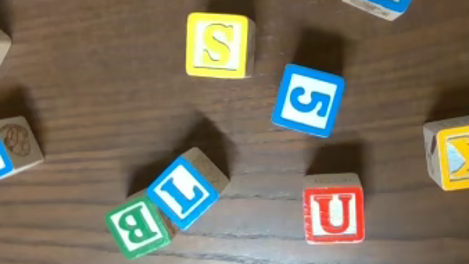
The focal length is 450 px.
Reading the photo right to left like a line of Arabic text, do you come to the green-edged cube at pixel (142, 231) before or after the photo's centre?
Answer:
after
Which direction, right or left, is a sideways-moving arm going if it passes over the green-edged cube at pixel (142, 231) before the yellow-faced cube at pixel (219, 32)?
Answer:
right
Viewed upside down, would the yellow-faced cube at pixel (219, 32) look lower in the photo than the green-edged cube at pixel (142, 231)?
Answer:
yes
